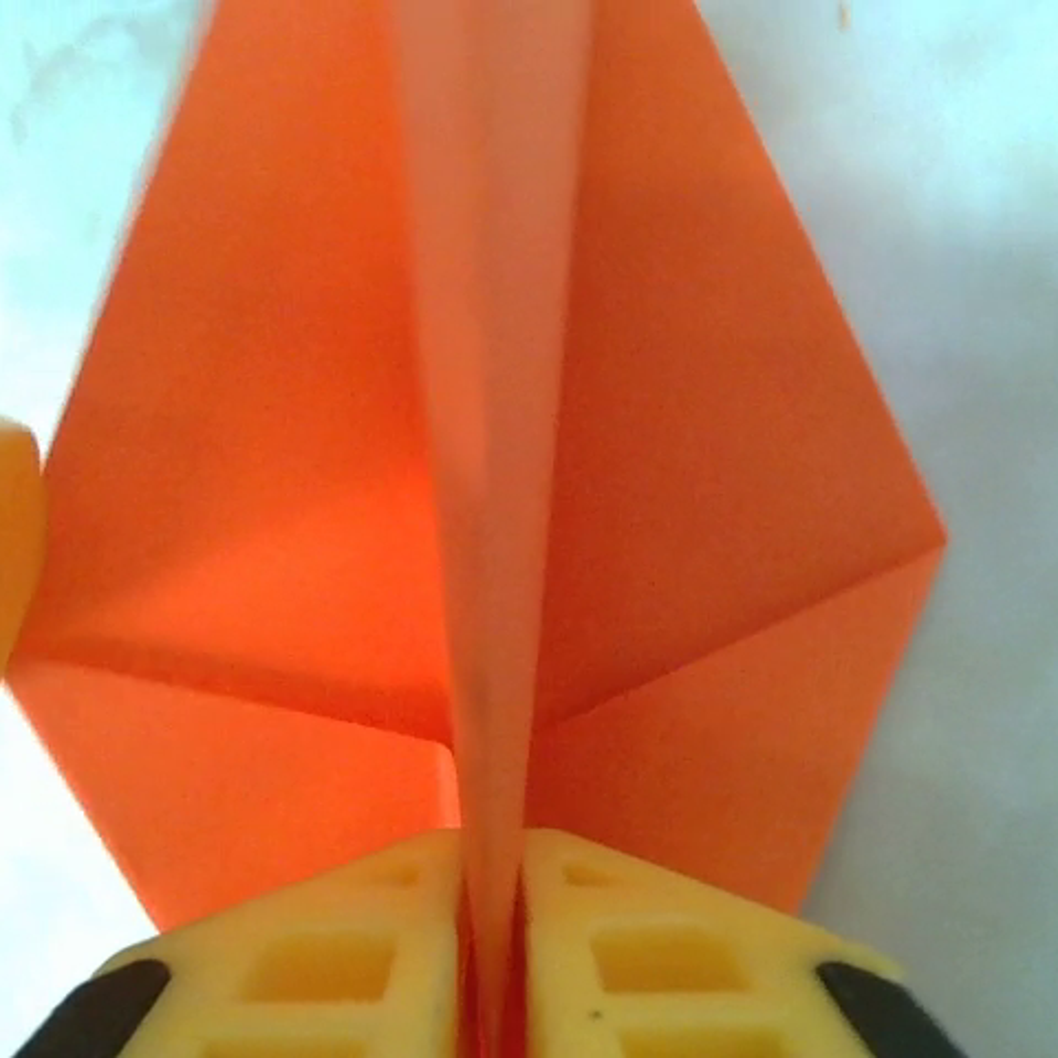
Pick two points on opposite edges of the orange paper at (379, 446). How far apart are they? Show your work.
Physical size ≈ 9.0 cm
Opposite edges: (91, 345), (906, 632)
Size in pixels = √((906 − 91)² + (632 − 345)²) = 864 px
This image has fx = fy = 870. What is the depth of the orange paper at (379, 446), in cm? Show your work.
Depth = focal length × physical size / size in pixels = 870 × 9.0 / 864 = 9.1 cm
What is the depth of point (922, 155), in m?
0.09
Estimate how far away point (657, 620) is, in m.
0.09
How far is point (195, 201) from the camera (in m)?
0.09
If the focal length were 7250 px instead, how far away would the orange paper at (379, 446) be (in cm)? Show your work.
Depth = focal length × physical size / size in pixels = 7250 × 9.0 / 864 = 75.5 cm
